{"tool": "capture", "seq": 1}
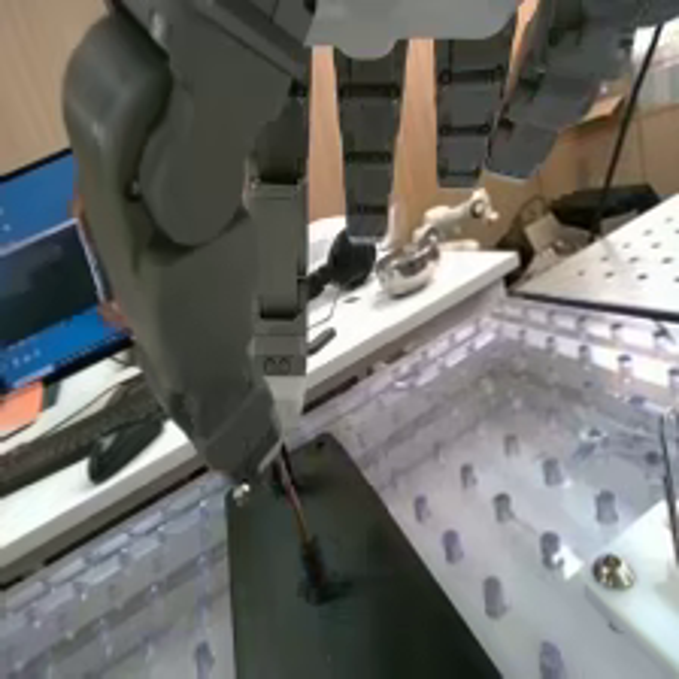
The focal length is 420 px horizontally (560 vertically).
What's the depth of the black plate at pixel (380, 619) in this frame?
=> ~5.2 inches
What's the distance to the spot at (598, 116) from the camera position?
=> ~96.2 inches
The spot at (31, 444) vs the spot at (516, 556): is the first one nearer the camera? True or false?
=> false
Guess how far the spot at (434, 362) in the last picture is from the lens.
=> ~11.7 inches
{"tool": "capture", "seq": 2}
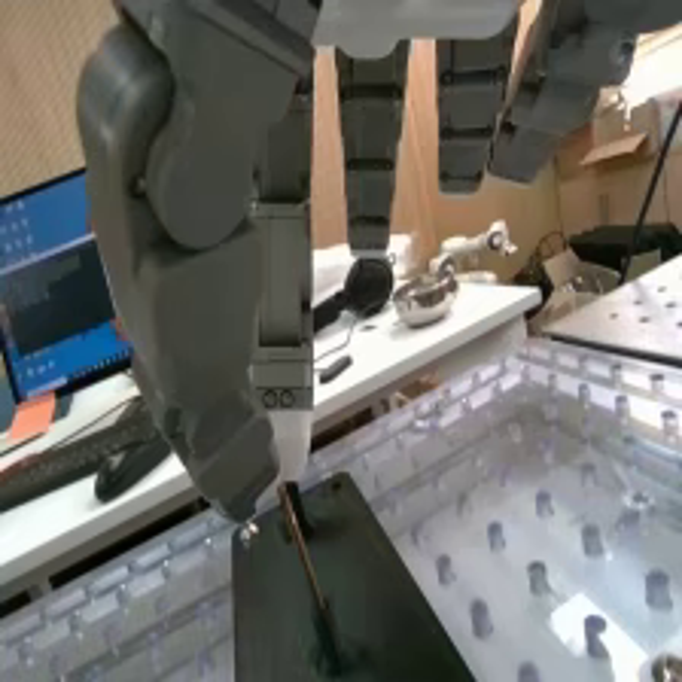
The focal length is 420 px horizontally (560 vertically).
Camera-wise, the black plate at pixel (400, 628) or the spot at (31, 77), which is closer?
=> the black plate at pixel (400, 628)
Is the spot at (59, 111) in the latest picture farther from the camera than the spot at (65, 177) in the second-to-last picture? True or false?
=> true
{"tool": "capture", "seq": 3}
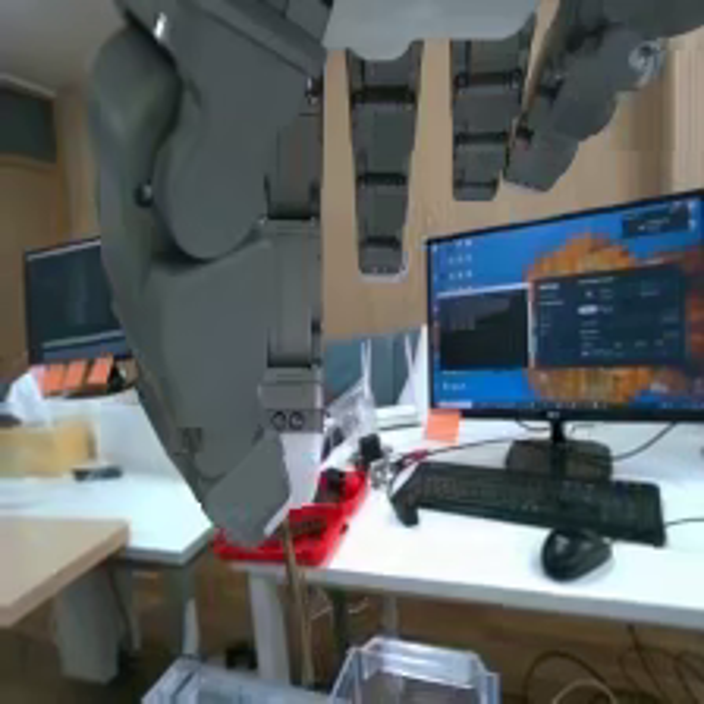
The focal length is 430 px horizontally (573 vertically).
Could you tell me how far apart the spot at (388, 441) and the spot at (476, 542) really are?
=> ~20.8 inches
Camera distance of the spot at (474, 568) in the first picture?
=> ~5.7 inches
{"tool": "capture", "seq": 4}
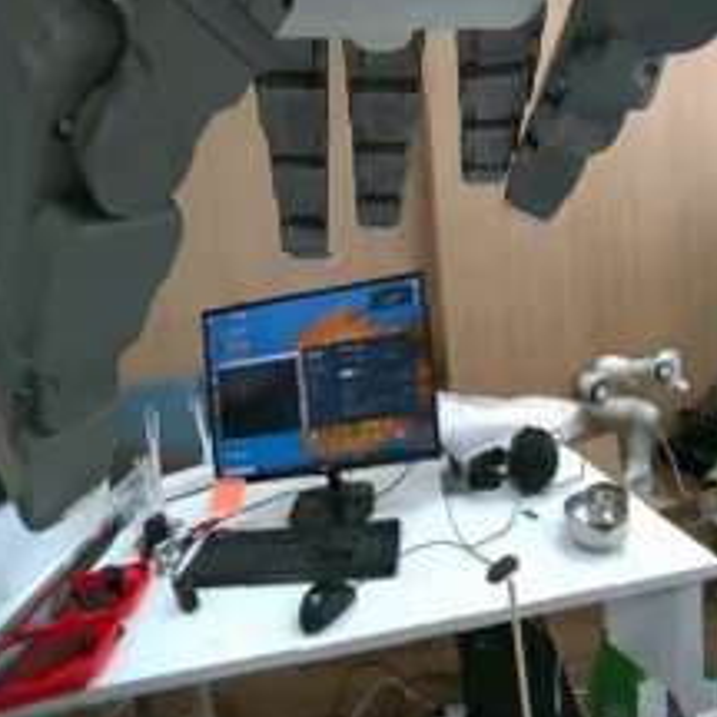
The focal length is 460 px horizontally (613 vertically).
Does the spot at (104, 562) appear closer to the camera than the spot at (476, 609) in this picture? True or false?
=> false
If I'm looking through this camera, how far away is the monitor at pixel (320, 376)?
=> ~42.3 inches
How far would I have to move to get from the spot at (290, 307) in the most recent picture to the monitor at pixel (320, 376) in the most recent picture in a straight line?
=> ~5.7 inches
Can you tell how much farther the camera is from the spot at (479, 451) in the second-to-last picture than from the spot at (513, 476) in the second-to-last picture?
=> ~7.2 inches
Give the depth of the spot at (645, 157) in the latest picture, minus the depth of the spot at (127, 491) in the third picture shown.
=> 59.6 inches
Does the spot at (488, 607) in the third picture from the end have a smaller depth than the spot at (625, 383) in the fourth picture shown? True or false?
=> true
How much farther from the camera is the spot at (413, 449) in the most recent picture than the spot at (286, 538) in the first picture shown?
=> 34.0 inches
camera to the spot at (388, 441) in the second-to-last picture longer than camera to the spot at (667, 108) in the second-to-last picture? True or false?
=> false
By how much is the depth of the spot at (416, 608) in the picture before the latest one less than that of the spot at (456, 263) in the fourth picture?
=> 28.2 inches
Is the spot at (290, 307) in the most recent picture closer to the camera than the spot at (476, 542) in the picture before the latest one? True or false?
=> false
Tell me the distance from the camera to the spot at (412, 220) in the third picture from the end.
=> ~103.6 inches
